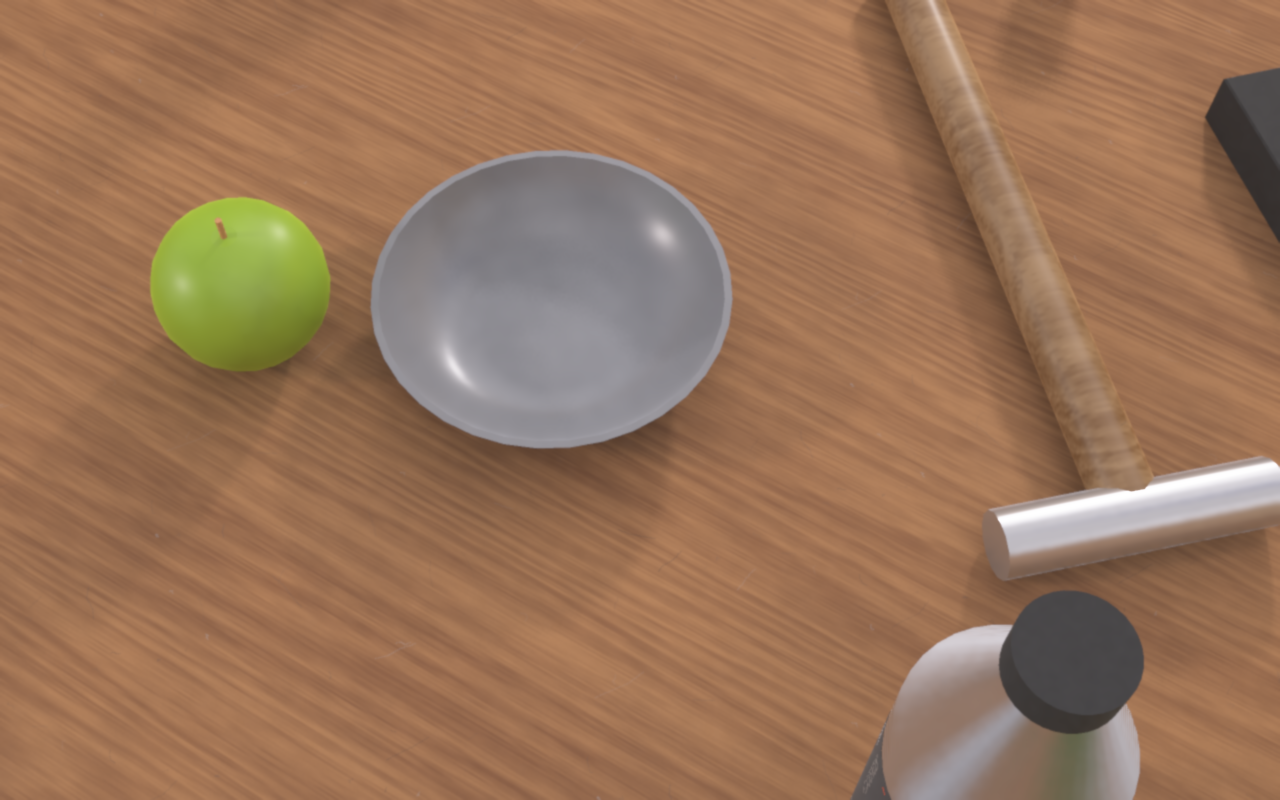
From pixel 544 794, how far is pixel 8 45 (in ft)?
1.425

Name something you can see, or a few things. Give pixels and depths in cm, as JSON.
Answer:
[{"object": "bowl", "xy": [551, 299], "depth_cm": 63.9}]

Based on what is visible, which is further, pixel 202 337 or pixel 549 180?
pixel 549 180

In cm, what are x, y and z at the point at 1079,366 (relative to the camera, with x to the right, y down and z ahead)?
(17.1, -1.3, 60.0)

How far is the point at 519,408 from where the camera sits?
0.610 meters

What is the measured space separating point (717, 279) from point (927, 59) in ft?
0.519

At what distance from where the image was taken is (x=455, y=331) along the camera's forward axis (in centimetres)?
62.9

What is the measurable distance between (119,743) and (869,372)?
0.319 m

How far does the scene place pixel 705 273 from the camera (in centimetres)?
62.4

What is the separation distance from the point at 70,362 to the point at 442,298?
15.2cm

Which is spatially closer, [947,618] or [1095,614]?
[1095,614]

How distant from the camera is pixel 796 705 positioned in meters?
0.555

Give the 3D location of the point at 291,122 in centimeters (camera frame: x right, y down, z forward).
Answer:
(-15.6, -12.4, 69.1)

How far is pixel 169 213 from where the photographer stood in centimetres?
66.4

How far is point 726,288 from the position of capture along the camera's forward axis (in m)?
0.610

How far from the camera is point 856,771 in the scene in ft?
1.780

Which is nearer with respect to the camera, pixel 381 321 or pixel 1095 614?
pixel 1095 614

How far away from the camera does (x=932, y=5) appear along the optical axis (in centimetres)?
69.8
